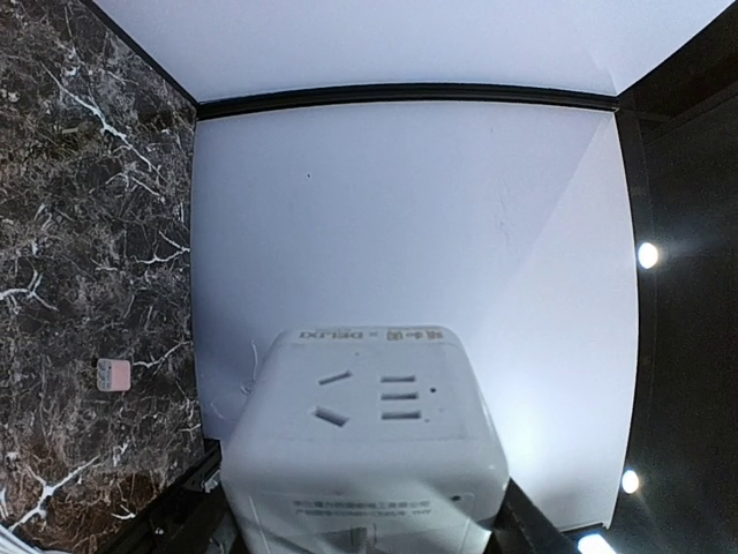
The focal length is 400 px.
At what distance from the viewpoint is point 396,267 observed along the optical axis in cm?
76.7

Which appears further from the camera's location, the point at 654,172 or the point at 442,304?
the point at 654,172

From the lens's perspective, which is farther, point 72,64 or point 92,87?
point 92,87

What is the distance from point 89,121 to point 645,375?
3.107 meters

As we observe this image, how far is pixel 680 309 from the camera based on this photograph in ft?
6.616

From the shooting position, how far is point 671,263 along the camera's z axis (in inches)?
82.09

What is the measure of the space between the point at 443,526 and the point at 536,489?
23 millimetres

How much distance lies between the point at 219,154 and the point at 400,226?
0.422 metres

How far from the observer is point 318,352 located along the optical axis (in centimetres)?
9.8

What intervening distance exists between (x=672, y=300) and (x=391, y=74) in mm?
2520

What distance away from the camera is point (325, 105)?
789 mm

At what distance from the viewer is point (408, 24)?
21.50 inches

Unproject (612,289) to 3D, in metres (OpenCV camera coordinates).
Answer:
(0.547, 0.023, 0.734)

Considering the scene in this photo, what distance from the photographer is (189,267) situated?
0.714 m

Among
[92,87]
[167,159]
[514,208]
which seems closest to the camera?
[92,87]

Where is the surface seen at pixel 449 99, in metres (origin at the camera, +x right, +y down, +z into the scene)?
(0.191, -0.380, 0.772)

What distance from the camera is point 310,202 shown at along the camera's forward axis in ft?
2.564

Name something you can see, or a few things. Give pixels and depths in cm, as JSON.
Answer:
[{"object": "white cube plug", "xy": [363, 427], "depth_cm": 7.3}]
